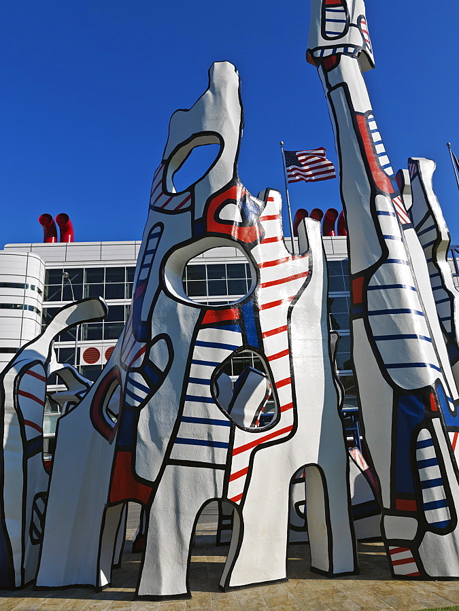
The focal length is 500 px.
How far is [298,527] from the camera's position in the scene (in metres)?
15.1

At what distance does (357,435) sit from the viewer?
3169 centimetres

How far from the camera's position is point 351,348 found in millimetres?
11830

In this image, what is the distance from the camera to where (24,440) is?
1148cm

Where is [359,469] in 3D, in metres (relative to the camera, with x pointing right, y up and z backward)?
(3.48, -4.38, -13.52)

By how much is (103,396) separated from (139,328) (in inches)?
83.7

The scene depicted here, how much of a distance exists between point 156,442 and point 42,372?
164 inches

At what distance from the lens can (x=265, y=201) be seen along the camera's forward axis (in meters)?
12.2

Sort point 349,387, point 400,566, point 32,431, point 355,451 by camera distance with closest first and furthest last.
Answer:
point 400,566
point 32,431
point 355,451
point 349,387

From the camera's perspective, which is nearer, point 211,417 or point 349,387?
point 211,417

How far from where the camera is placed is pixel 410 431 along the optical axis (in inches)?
402

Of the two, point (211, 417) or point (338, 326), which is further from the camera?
point (338, 326)

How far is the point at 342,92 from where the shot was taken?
1346cm

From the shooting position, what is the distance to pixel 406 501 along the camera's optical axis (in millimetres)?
9920

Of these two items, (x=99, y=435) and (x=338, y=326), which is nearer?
(x=99, y=435)

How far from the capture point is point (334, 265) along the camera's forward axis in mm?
39168

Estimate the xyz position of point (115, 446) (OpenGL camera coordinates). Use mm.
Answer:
(-2287, -2832, -10207)

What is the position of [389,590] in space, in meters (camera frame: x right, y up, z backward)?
(2.92, -5.20, -9.25)

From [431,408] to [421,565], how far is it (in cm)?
296

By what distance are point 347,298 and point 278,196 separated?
26.5 m

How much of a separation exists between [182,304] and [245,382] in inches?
214

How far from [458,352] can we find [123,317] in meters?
28.2

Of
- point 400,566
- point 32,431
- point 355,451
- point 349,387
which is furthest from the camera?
point 349,387
